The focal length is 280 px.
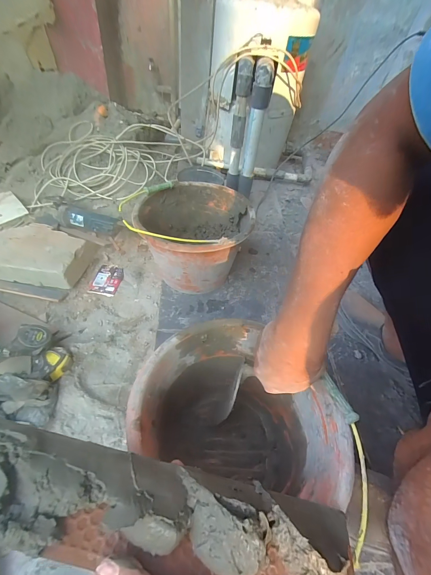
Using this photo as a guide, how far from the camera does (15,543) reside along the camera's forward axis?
21.0cm

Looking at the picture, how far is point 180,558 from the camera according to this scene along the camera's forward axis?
22.8cm

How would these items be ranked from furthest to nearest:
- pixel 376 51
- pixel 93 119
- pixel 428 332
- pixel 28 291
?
pixel 93 119 > pixel 376 51 > pixel 28 291 > pixel 428 332

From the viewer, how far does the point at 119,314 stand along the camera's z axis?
751mm

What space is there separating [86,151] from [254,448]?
1365 mm

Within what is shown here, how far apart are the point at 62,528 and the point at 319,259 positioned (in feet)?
1.047

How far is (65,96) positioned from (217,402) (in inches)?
63.37

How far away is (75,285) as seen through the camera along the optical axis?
2.704 feet

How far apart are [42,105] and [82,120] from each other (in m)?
0.222

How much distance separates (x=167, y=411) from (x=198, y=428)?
0.065m

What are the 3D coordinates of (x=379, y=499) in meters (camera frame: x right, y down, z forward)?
(0.230, 0.298, 0.387)

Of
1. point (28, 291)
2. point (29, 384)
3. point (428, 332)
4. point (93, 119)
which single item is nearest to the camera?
point (428, 332)

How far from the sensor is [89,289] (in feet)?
2.688

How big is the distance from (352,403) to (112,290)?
667 millimetres

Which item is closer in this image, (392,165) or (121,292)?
(392,165)

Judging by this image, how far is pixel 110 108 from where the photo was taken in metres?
1.320

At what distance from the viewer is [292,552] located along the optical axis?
0.226m

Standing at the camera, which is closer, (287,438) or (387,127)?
(387,127)

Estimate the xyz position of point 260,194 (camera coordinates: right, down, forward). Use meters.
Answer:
(0.194, -0.401, 1.193)

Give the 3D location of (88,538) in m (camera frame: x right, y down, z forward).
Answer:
(-0.105, 0.207, 0.227)

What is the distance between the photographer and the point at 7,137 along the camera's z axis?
1.365 m

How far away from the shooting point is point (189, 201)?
76.4 centimetres

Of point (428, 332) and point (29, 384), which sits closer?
point (428, 332)
